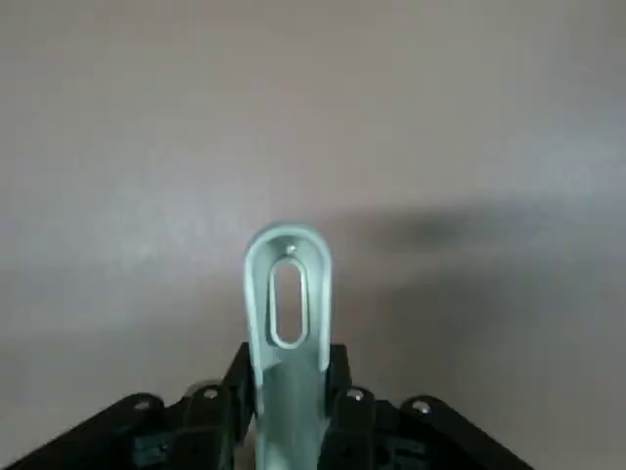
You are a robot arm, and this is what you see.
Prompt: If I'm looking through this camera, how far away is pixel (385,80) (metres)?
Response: About 0.288 m from the camera.

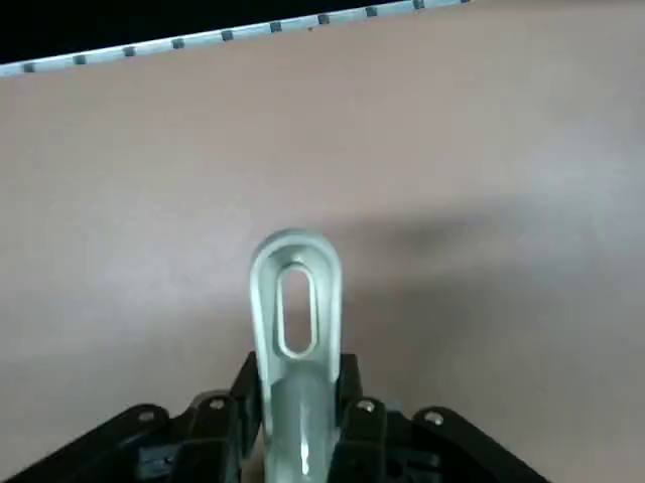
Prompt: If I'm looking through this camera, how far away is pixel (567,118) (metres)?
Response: About 0.319 m from the camera.

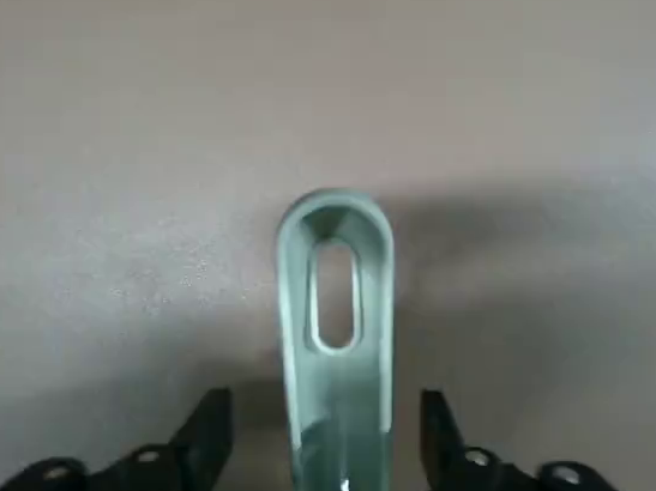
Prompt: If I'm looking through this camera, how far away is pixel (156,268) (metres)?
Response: About 0.212 m from the camera.

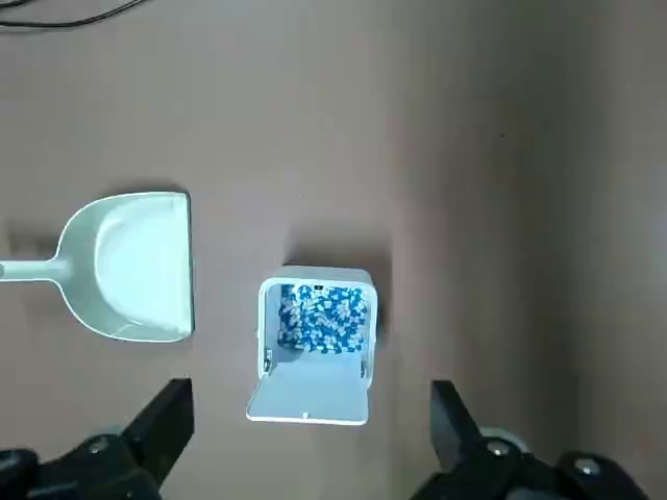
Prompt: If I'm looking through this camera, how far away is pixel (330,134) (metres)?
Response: About 0.592 m from the camera.

